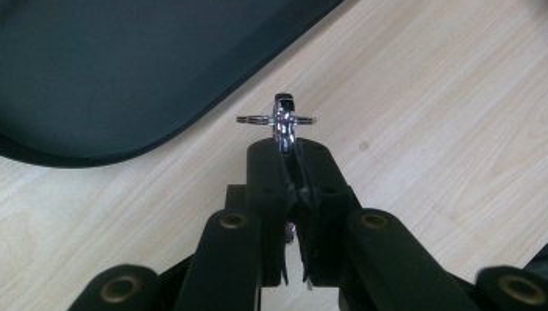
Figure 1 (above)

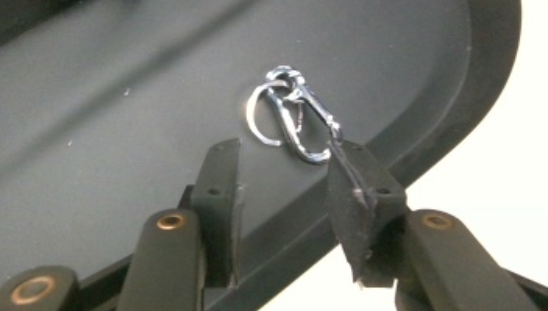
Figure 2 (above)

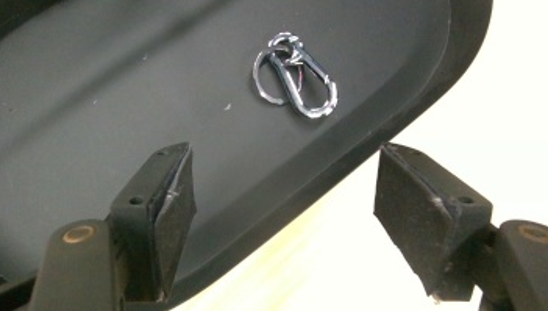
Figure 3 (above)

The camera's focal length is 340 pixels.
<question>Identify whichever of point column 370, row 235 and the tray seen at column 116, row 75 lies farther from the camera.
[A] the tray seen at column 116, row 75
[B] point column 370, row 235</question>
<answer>B</answer>
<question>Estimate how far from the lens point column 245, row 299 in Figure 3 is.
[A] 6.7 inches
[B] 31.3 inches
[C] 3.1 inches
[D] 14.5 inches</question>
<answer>A</answer>
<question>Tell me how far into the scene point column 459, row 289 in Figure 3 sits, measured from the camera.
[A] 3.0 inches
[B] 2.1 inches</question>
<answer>A</answer>
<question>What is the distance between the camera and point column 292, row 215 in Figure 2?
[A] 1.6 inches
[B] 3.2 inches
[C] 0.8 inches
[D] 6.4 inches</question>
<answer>D</answer>
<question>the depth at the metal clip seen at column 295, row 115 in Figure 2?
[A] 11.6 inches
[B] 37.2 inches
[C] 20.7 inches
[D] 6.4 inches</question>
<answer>D</answer>
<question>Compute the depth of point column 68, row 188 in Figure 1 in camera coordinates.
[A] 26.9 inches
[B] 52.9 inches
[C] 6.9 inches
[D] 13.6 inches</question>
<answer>C</answer>
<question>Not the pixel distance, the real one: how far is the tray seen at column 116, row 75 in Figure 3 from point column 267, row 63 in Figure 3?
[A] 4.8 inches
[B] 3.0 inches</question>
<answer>B</answer>
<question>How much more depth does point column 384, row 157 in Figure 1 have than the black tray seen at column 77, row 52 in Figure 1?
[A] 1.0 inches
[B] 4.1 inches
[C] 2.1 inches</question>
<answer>C</answer>
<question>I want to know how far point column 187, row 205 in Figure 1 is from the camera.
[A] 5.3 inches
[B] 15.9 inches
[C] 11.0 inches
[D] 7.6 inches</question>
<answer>D</answer>
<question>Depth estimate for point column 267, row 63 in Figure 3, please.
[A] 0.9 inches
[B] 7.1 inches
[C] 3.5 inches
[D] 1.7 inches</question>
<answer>B</answer>
